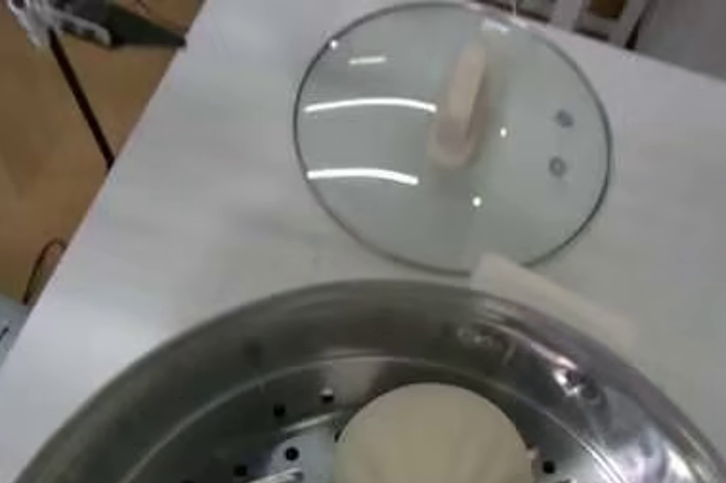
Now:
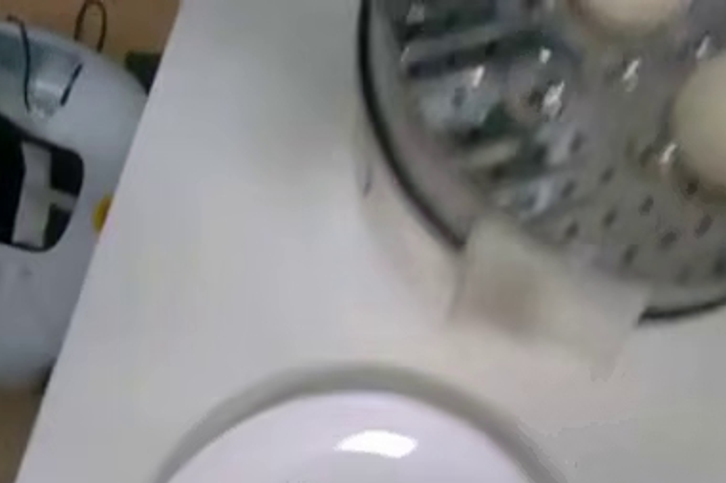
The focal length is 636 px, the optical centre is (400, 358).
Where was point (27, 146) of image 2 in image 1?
out of view
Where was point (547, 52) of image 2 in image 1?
out of view
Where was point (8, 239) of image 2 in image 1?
out of view
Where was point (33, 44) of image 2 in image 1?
out of view
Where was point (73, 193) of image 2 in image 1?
out of view
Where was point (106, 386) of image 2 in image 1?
out of view
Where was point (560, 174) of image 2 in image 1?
out of view
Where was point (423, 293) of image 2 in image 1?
out of view
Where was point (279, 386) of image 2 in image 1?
out of view
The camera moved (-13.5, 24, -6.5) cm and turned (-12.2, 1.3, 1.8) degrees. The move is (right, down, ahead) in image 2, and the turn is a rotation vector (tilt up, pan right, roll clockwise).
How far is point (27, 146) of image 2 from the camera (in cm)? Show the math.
Same point in image 1: out of view, so can't triangulate
Depth ≈ 93.8 cm
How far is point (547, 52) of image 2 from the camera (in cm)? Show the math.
Same point in image 1: out of view, so can't triangulate
Depth ≈ 35.2 cm
